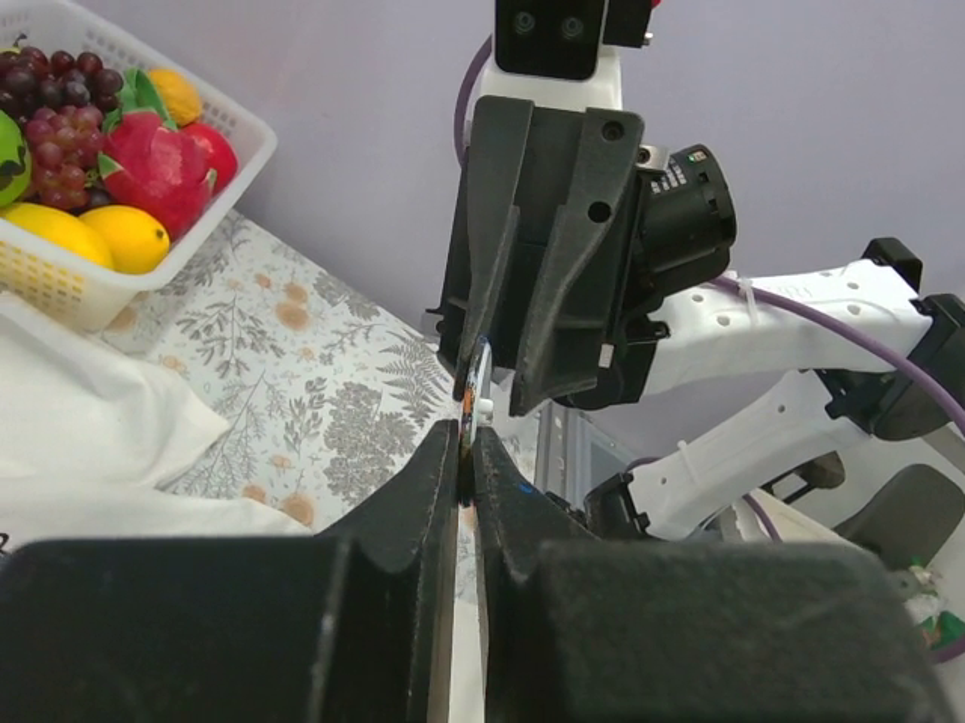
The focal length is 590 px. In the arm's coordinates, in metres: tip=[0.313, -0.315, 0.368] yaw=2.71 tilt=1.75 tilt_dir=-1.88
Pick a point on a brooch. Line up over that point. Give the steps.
Brooch: at (477, 395)
Where the gripper would land: below the picture
Offset right in the picture ≈ -0.003 m
Offset up in the picture ≈ 0.004 m
Picture right, in the arm's axes = (cos(yaw), sin(yaw)) = (cos(2.71), sin(2.71)) = (-0.908, 0.418)
Picture up, in the arm's axes = (-sin(yaw), cos(yaw)) = (-0.418, -0.908)
Move = offset right × picture right + offset up × picture up = -0.003 × (-0.908, 0.418) + 0.004 × (-0.418, -0.908) = (0.001, -0.005) m
Goal = tip + move = (0.313, -0.315) + (0.001, -0.005) = (0.314, -0.320) m
Distance to move = √(0.001² + (-0.005)²) = 0.005 m
Lined up already (within 0.02 m)? 0.005 < 0.02, so yes
